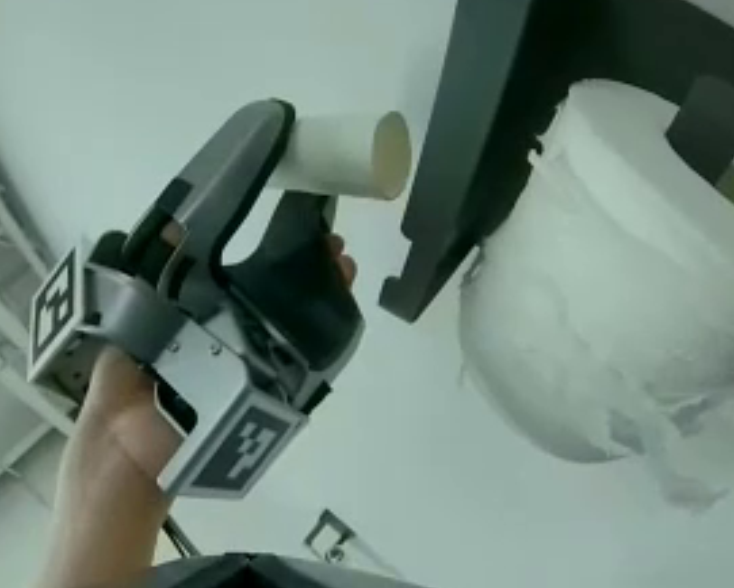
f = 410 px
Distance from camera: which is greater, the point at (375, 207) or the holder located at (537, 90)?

The point at (375, 207).

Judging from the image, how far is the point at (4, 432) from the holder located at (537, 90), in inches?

Roughly 99.0 in.

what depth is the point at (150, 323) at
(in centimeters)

Roughly 15.1 cm.

